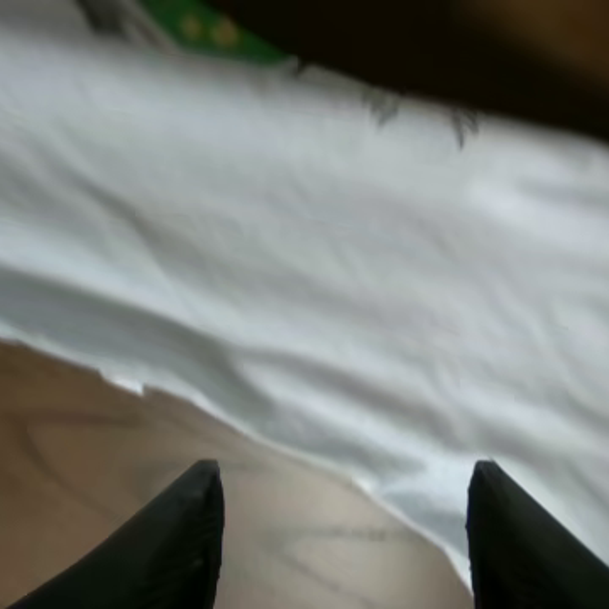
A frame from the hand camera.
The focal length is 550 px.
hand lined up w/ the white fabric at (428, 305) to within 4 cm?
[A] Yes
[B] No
B
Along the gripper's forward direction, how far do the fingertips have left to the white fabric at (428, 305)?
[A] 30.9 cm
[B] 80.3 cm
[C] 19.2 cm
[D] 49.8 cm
C
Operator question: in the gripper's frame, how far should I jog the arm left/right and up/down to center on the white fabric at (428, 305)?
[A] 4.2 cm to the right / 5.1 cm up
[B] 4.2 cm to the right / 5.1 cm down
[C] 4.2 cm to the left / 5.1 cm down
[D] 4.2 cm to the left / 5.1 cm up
B
